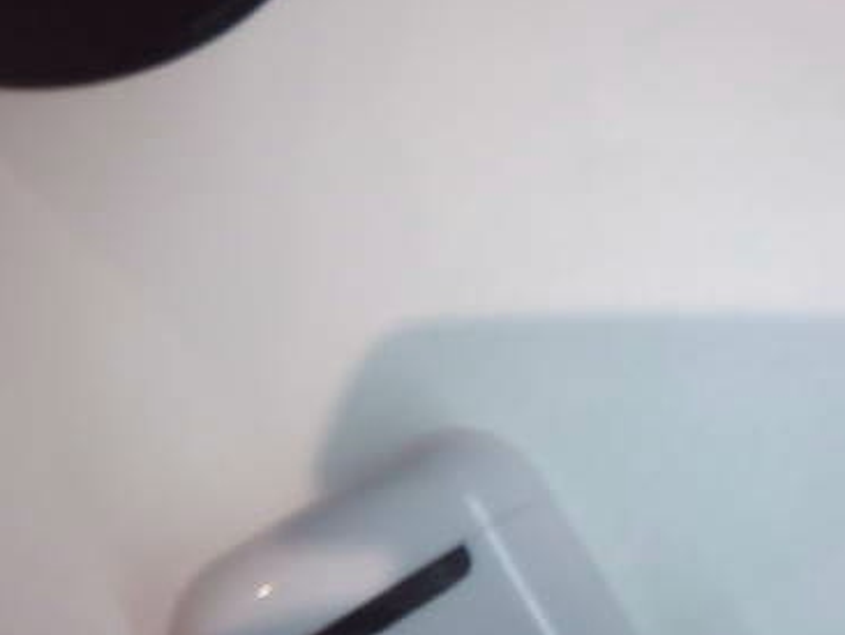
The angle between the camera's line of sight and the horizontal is 69°.
